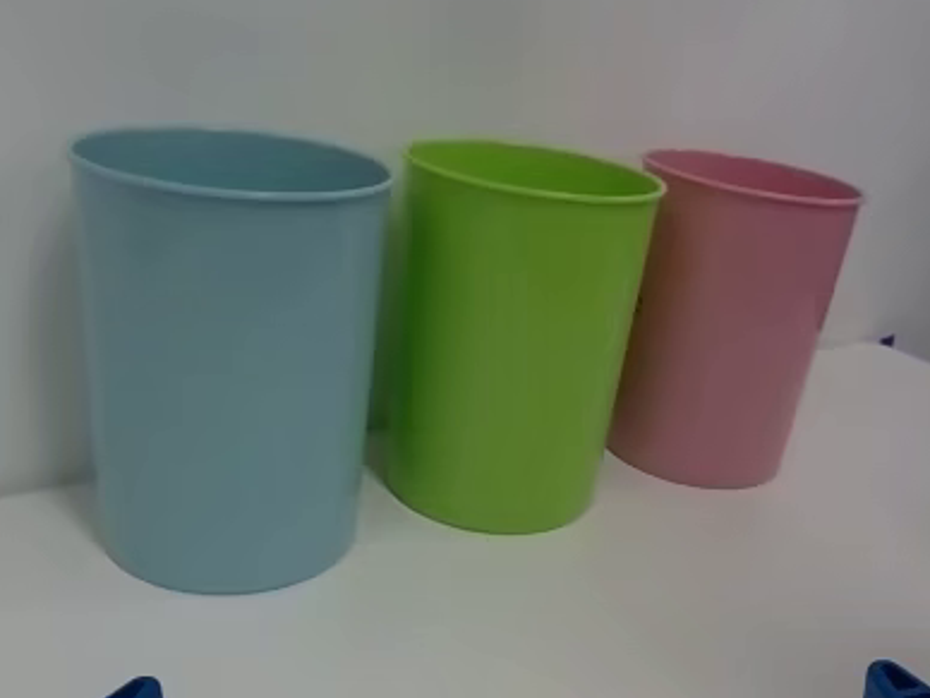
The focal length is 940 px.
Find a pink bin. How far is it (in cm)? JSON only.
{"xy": [737, 286], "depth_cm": 61.3}
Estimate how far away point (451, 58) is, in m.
0.60
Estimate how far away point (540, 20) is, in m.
0.63
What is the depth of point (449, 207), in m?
0.52
